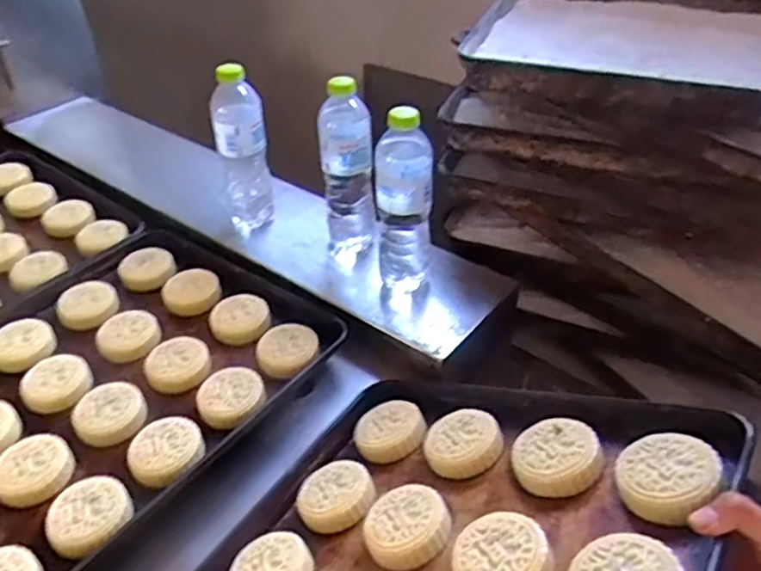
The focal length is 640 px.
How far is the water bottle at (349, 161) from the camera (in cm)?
80.3
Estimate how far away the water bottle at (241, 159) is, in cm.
87.9
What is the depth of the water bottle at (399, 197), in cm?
73.0
